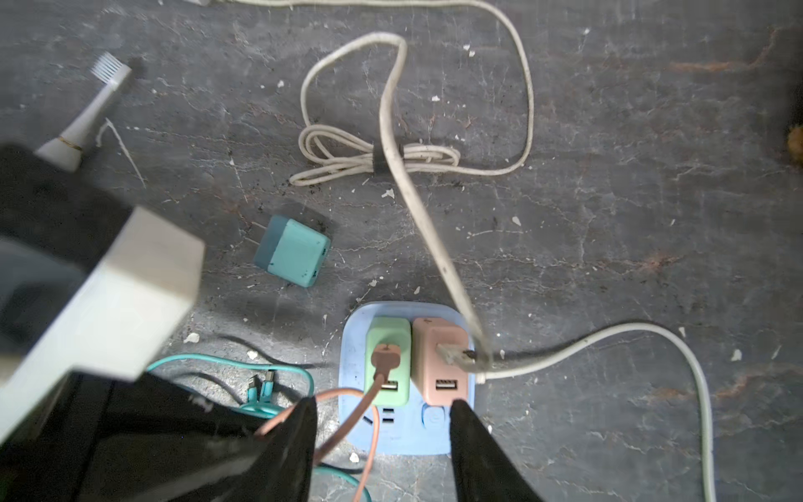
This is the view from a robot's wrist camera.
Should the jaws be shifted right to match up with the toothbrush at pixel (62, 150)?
No.
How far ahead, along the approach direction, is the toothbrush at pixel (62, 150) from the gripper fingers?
Roughly 7.0 inches.
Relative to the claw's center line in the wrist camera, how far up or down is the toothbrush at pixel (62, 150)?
It's 2.1 inches up.
